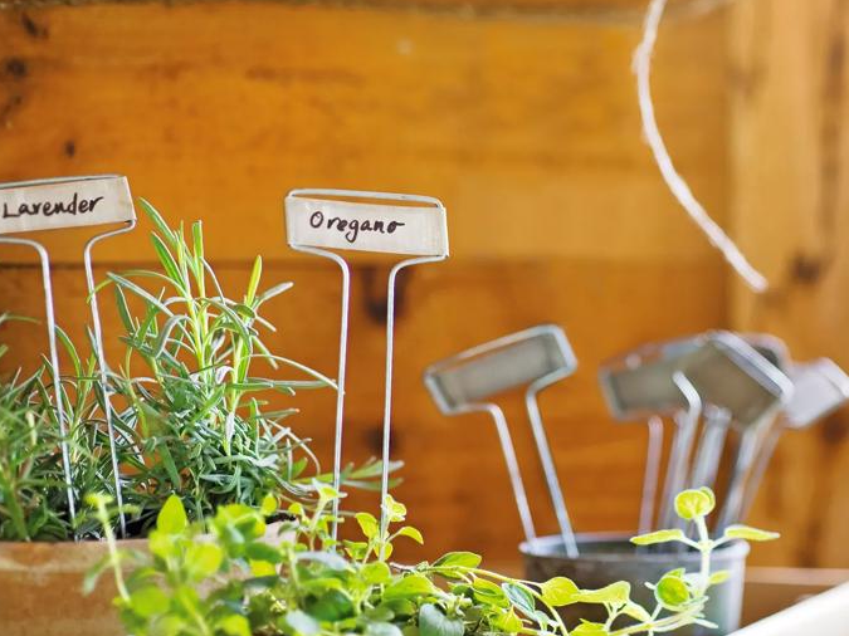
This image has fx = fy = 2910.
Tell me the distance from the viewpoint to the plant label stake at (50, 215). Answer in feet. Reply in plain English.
Around 4.1 feet.
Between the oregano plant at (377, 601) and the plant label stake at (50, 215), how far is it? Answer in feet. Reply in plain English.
Straight line: 0.7 feet.
